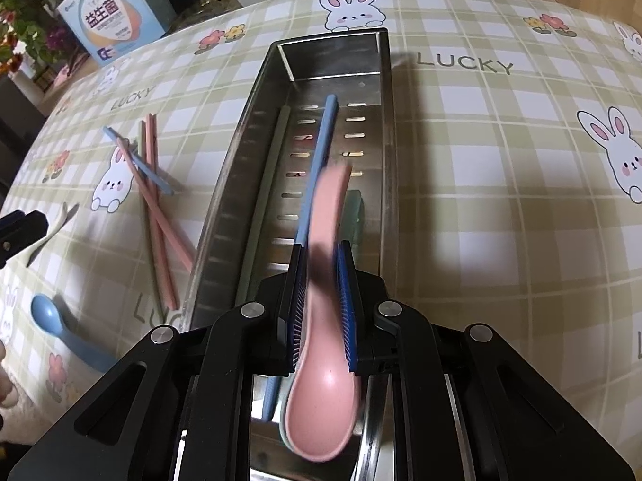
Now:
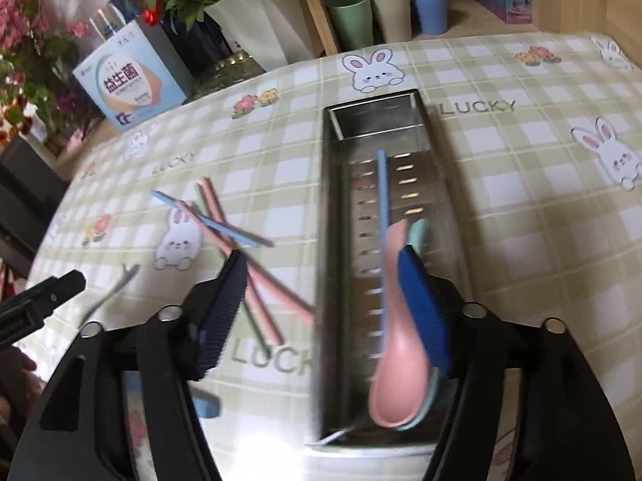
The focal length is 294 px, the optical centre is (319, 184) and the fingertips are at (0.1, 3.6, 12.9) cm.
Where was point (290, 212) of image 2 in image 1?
[216, 158]
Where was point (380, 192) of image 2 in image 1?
[317, 145]
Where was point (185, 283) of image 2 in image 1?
[111, 226]
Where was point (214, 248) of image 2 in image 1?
[139, 191]
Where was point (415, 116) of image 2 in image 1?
[381, 60]
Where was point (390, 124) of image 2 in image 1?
[352, 68]
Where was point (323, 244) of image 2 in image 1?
[217, 201]
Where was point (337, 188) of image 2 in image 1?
[270, 135]
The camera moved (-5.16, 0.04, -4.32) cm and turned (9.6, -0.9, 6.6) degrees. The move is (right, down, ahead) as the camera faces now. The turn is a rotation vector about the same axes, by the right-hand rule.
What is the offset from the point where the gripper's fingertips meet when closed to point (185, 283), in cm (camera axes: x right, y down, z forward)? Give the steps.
Same point in image 1: (111, 226)
Lens distortion: too large to triangulate
Depth ≈ 25.1 cm
Right of the camera ≈ -13.0 cm
Down from the camera ≈ 9.5 cm
From the fingertips = (right, down, depth) − fingertips = (-13.0, 9.5, 25.1) − (0.1, 3.6, 12.9) = (-13.1, 5.9, 12.2) cm
Would closing now pinch that exact spot? no
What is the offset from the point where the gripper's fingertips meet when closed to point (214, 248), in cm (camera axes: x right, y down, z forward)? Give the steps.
Same point in image 1: (139, 191)
Lens distortion: too large to triangulate
Depth ≈ 26.9 cm
Right of the camera ≈ -10.3 cm
Down from the camera ≈ 6.2 cm
From the fingertips = (right, down, depth) − fingertips = (-10.3, 6.2, 26.9) − (0.1, 3.6, 12.9) = (-10.4, 2.6, 14.0) cm
Would closing now pinch that exact spot? no
